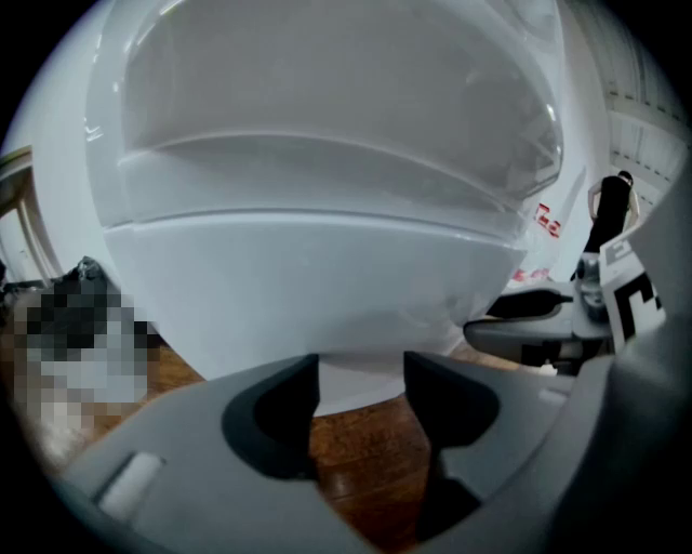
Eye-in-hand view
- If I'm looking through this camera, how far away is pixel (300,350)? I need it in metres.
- 0.098 m.
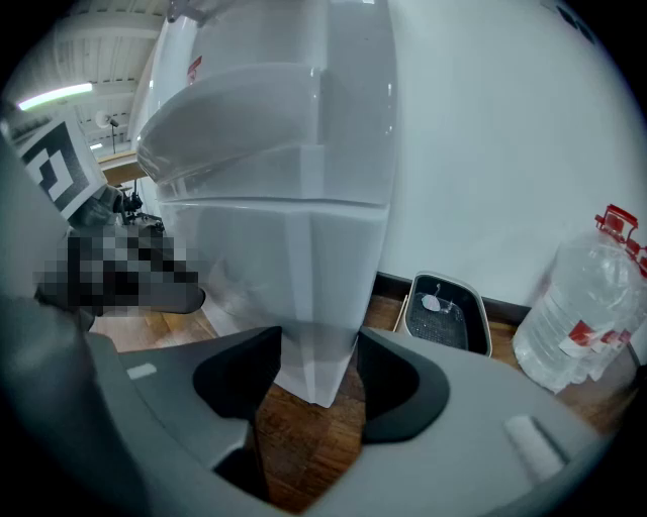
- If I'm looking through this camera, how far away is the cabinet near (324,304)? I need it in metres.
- 0.077 m.
